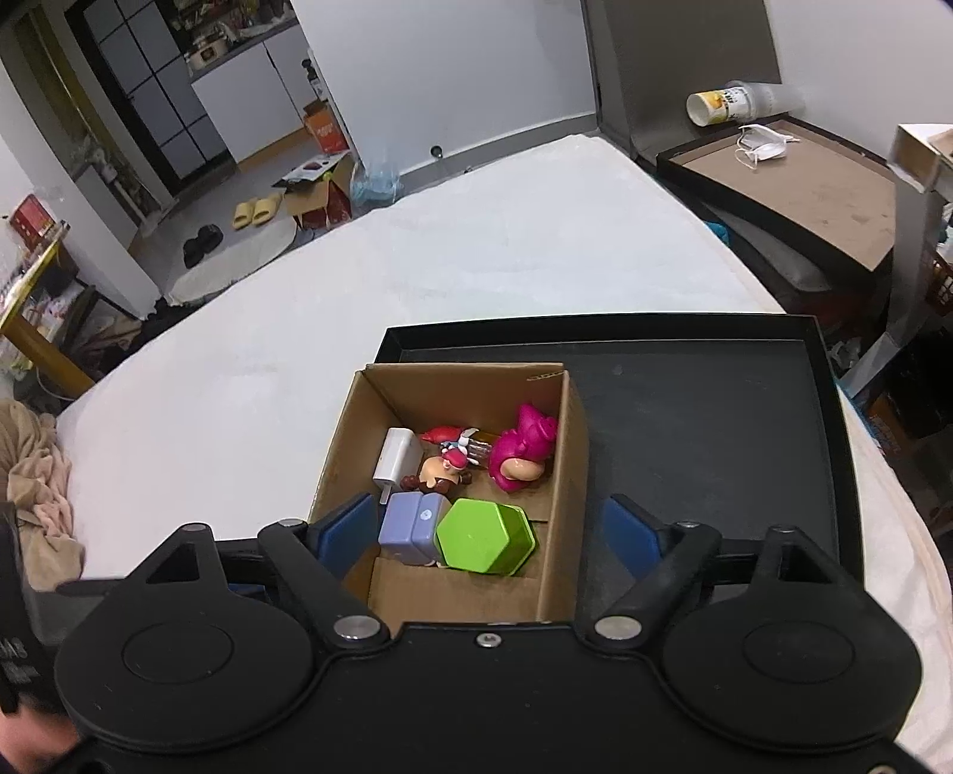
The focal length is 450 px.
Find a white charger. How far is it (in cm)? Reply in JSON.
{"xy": [396, 459], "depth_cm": 33.3}
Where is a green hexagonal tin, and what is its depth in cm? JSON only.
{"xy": [483, 536], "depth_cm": 27.4}
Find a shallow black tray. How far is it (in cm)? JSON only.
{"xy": [703, 417], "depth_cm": 33.9}
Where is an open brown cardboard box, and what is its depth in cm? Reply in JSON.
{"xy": [575, 453], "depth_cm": 27.4}
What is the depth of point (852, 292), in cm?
37.8
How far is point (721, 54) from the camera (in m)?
0.56
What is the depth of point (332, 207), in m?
1.42
